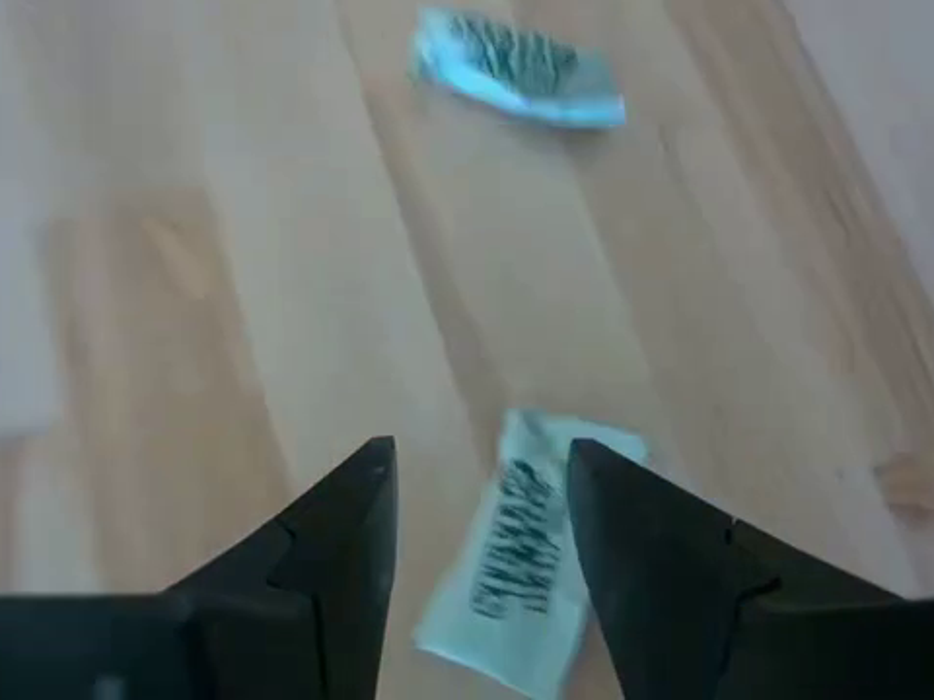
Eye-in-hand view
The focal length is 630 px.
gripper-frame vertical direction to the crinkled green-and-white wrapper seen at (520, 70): Up.
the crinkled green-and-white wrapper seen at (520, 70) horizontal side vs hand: Right.
